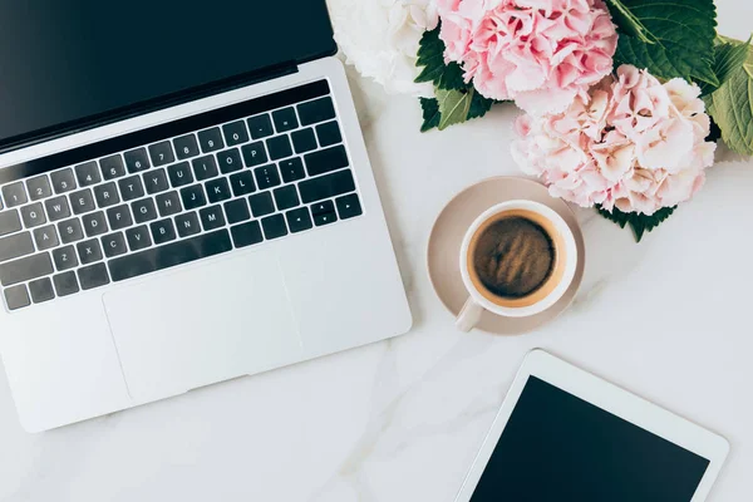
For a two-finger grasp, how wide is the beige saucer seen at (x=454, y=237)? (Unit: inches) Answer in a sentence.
The breadth of the beige saucer seen at (x=454, y=237) is about 4.8 inches.
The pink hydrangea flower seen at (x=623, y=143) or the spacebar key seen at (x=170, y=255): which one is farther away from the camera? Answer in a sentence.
Of the pair the pink hydrangea flower seen at (x=623, y=143) and the spacebar key seen at (x=170, y=255), the one farther out is the spacebar key.
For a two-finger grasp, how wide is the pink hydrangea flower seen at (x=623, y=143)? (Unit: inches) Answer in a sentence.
For the pink hydrangea flower seen at (x=623, y=143), the width is 5.0 inches.
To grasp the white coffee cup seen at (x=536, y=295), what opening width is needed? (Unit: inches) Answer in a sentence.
The white coffee cup seen at (x=536, y=295) measures 3.4 inches across.
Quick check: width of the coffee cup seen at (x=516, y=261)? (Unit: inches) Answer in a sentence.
The physical width of the coffee cup seen at (x=516, y=261) comes out to 3.4 inches.
